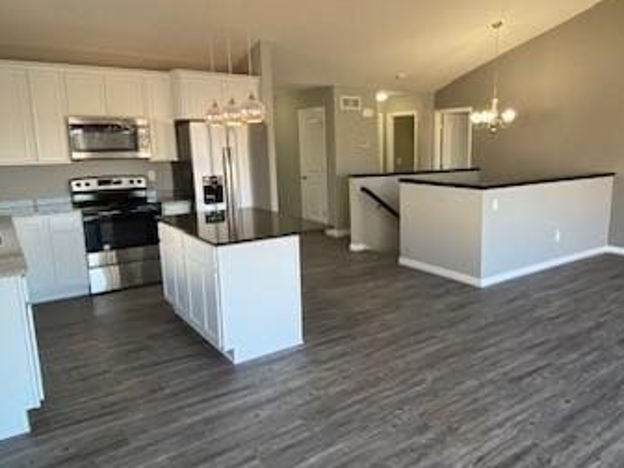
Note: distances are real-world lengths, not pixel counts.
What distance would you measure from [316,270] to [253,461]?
3596 mm

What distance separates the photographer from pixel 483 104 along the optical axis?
312 inches

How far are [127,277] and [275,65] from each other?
332 centimetres

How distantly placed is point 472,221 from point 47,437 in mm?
4070

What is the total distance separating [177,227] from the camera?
410 cm

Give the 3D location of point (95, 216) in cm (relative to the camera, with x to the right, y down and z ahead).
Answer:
(-214, -18, 528)

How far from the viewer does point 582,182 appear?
5.90m

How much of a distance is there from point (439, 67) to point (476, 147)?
152 cm

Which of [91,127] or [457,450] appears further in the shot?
[91,127]

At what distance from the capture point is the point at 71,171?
5.67 m

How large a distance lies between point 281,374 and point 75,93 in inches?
146

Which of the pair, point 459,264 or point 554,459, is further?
point 459,264

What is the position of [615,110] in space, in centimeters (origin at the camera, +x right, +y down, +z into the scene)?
(405, -164, 608)

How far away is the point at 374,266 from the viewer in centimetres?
608

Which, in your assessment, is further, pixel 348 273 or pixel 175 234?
pixel 348 273

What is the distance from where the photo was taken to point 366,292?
16.7 ft

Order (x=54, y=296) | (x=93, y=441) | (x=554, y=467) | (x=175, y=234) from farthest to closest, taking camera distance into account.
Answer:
(x=54, y=296)
(x=175, y=234)
(x=93, y=441)
(x=554, y=467)

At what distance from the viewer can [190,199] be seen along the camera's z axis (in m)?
5.87

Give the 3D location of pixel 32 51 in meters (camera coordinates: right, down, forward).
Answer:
(-2.81, -1.88, 5.39)

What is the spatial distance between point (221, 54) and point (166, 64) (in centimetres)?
66

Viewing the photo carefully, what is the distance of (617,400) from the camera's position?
2.78 meters

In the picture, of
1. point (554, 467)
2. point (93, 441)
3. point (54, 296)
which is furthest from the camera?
point (54, 296)

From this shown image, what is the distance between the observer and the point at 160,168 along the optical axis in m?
6.11
